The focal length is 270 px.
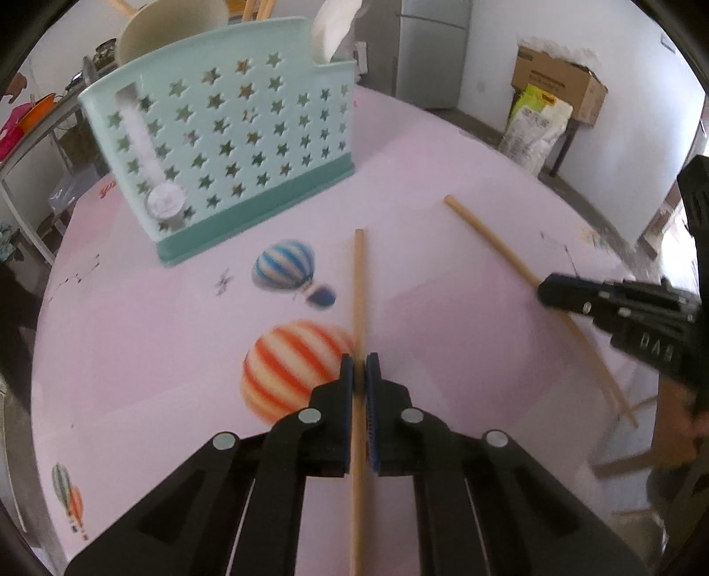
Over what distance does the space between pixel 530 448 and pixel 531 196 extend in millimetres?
224

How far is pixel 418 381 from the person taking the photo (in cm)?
12.5

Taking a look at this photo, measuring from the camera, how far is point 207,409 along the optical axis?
4.47 inches

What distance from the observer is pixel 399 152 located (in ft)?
0.810

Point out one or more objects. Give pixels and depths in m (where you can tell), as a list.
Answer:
- mint utensil holder (231, 133): 0.125 m
- cardboard box (559, 84)

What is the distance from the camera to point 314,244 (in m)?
0.174

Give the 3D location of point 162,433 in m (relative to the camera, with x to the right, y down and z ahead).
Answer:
(-0.100, 0.070, 0.103)

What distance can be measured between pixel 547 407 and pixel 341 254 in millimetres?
153

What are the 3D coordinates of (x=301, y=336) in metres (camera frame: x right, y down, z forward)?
(-0.027, 0.019, 0.138)

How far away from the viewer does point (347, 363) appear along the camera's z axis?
0.113 metres

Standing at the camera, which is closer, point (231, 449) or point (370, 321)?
point (231, 449)

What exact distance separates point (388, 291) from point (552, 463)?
0.137 meters

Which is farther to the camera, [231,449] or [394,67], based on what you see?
[394,67]

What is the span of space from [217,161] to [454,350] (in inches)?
6.82

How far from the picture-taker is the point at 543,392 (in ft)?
0.384

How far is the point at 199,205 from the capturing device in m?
0.147

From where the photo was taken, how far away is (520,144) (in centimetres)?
94.6

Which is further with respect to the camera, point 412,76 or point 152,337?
point 412,76
